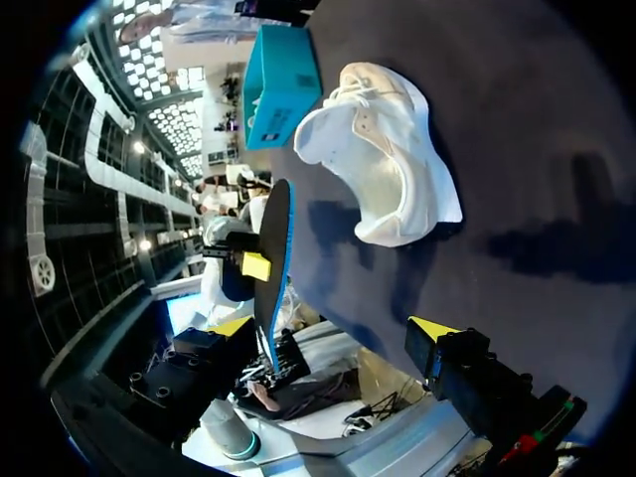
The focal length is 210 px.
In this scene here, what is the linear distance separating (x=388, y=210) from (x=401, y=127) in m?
0.101

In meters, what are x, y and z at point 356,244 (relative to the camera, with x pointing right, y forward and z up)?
(0.050, 0.434, -0.001)

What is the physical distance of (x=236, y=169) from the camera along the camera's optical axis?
2.458 metres

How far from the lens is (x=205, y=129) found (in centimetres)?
560.3

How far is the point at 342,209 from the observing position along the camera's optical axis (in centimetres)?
45.3

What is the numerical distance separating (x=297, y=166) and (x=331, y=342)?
4.445 feet

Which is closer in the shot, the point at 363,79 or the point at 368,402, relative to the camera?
the point at 363,79

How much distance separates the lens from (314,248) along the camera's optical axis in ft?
2.118

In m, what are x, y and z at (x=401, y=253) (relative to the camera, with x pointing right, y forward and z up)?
(0.112, 0.321, -0.015)

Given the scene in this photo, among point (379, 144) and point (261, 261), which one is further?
point (261, 261)

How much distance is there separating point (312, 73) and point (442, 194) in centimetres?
44.4

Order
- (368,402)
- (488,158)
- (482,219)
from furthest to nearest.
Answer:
1. (368,402)
2. (482,219)
3. (488,158)

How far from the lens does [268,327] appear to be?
20.8cm

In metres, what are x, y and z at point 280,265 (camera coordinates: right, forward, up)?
(-0.049, 0.194, -0.021)

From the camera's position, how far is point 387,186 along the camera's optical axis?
0.252 m

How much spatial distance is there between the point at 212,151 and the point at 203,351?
8057 mm

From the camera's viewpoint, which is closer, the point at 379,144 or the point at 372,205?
the point at 379,144

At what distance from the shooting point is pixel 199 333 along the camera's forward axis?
2.76 inches

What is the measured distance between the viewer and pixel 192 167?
621.2 centimetres

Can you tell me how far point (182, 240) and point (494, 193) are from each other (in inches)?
309.18

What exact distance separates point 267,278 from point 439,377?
19.0 cm

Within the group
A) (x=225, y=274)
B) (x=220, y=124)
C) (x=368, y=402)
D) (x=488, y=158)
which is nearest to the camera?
(x=488, y=158)

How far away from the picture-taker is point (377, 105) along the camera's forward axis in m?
0.193
